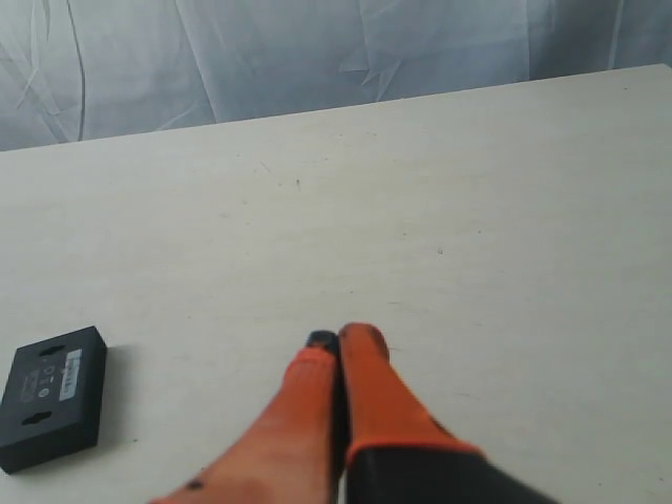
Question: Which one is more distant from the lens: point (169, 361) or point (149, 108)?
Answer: point (149, 108)

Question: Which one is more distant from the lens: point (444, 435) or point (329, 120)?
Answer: point (329, 120)

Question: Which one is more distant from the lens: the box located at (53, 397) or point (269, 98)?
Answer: point (269, 98)

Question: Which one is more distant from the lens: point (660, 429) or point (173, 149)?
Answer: point (173, 149)

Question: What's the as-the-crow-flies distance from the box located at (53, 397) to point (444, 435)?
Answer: 12.0 in

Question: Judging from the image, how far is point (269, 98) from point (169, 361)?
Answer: 20.7 in

